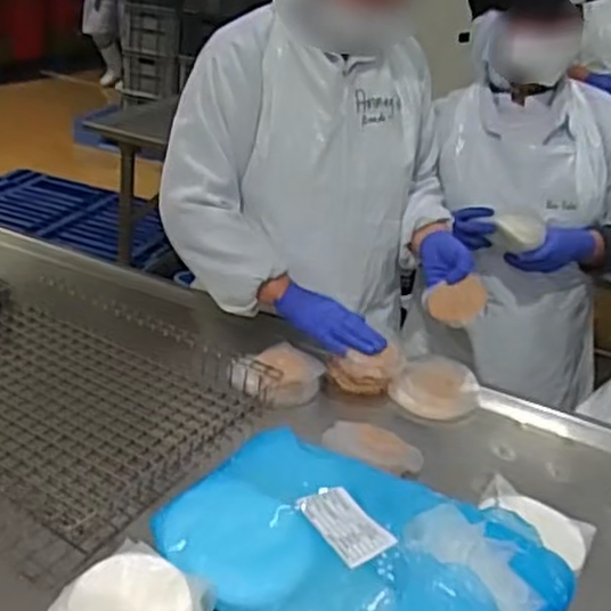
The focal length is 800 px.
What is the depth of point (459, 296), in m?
1.220
